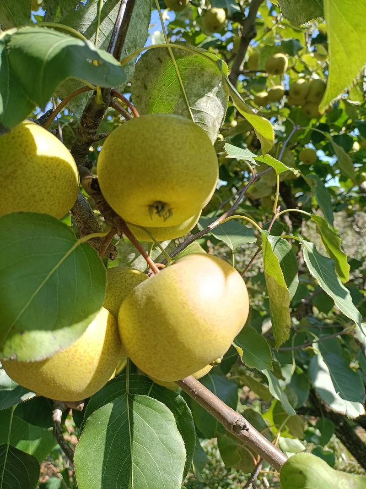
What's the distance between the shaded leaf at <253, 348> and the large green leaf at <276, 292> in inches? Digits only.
2.9
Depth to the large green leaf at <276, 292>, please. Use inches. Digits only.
16.0
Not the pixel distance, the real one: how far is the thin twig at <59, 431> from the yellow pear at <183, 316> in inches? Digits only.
7.2
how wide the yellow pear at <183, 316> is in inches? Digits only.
2.9
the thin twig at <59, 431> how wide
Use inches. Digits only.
0.3
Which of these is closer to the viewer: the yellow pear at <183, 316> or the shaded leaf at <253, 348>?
yellow pear
